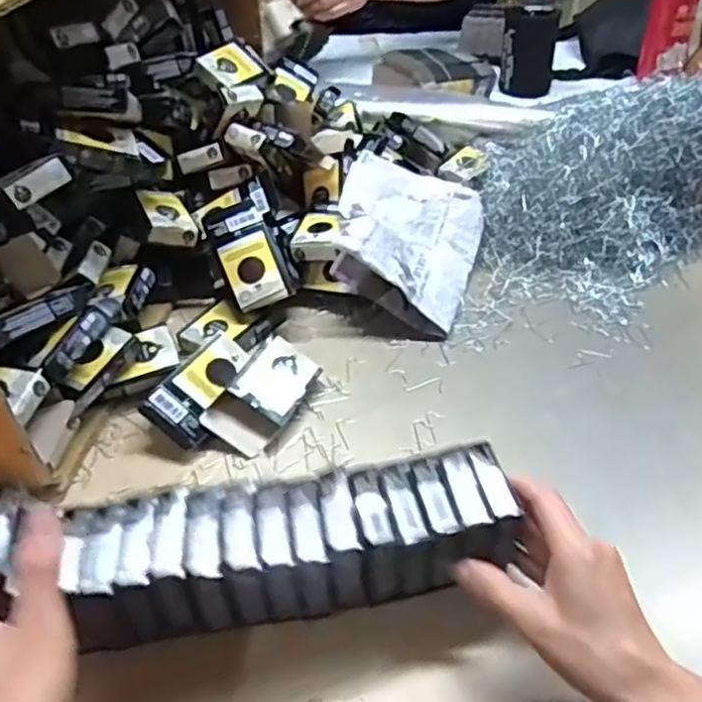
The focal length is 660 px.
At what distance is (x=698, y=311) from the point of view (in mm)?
613

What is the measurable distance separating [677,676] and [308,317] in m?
0.434

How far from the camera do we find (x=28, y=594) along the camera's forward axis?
1.070 ft

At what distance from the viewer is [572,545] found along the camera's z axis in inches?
14.08

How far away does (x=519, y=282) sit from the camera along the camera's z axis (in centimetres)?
67.7

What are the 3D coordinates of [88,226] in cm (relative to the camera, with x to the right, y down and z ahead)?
(-24.1, -11.5, 61.5)

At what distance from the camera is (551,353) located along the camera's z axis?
60.7 centimetres

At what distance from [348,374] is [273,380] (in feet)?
0.253

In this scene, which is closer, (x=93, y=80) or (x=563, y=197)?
(x=93, y=80)

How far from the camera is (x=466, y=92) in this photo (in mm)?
929

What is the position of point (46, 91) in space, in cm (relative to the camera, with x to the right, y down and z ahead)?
(-23.8, -20.3, 52.1)

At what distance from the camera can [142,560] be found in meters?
0.363

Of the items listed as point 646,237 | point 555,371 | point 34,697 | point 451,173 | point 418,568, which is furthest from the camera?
point 451,173

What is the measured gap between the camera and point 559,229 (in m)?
0.672

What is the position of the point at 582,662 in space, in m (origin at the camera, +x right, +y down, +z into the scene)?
(0.117, 0.157, 0.331)

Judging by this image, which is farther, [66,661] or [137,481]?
[137,481]

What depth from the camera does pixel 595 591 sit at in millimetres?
343

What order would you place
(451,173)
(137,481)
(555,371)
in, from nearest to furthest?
(137,481), (555,371), (451,173)

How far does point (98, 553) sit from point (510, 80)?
0.927 metres

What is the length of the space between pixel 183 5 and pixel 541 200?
0.456m

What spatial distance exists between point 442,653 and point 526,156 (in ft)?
1.739

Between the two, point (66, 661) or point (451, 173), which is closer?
point (66, 661)

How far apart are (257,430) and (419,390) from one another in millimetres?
143
